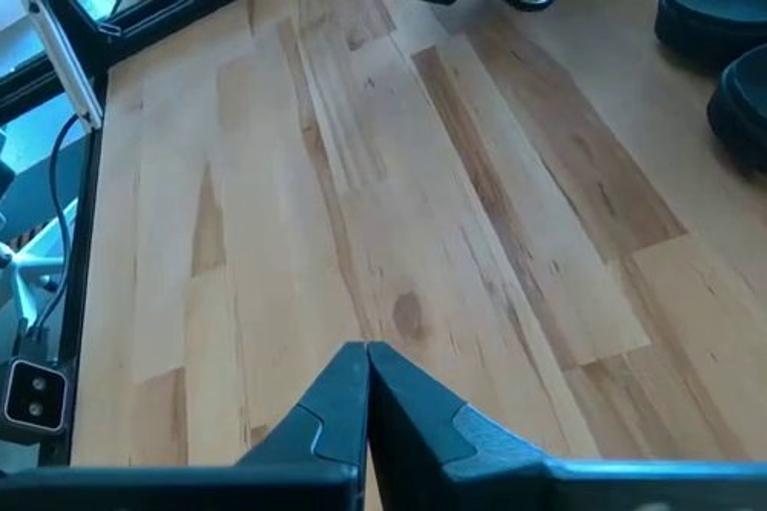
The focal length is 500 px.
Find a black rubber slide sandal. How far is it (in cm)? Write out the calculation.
Position in the image: (758, 100)
Opposite edges: (755, 49), (755, 169)
Span in pixels = 169 − 49 = 120 px
Real span ≈ 6.2 cm
Depth = focal length × real span ÷ span in pixels = 500 × 6.2 ÷ 120 = 25.8 cm
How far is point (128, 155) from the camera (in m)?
0.49
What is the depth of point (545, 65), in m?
0.35
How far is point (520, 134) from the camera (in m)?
0.33
